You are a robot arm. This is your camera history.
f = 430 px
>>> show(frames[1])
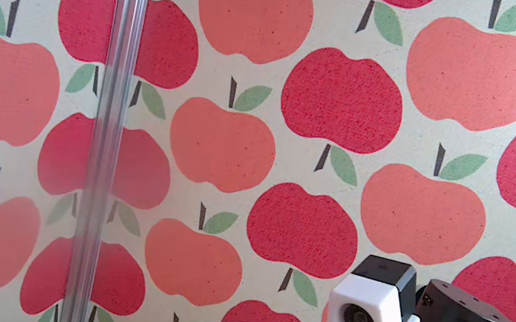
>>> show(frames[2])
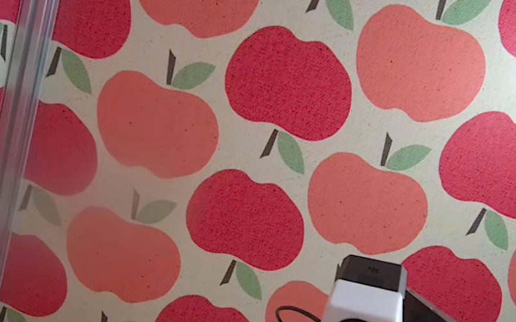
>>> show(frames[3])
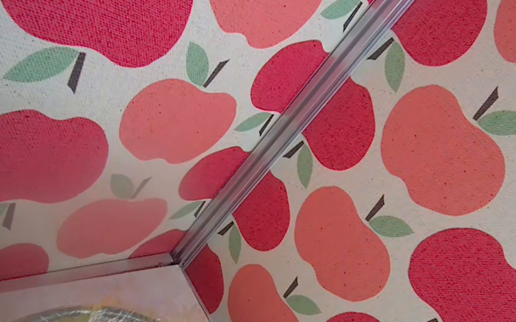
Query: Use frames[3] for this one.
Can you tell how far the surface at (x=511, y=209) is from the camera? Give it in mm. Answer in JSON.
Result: {"result_mm": 552}
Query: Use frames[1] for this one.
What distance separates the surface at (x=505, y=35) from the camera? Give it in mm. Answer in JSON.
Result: {"result_mm": 617}
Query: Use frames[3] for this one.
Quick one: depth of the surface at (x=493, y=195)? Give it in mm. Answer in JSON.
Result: {"result_mm": 567}
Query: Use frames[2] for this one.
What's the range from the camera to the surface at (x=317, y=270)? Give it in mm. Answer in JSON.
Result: {"result_mm": 663}
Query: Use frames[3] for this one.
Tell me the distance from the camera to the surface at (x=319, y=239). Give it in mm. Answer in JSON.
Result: {"result_mm": 711}
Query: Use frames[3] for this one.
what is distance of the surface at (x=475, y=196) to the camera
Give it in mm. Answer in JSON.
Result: {"result_mm": 579}
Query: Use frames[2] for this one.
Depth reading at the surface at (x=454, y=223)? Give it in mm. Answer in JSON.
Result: {"result_mm": 645}
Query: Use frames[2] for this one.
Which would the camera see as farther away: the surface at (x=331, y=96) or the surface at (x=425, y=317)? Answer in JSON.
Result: {"result": "surface at (x=331, y=96)"}
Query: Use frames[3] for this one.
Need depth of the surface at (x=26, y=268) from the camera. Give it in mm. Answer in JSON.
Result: {"result_mm": 609}
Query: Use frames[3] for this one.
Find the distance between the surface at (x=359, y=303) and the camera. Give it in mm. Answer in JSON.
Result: {"result_mm": 660}
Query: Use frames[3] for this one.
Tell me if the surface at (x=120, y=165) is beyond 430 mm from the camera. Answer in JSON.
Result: {"result": true}
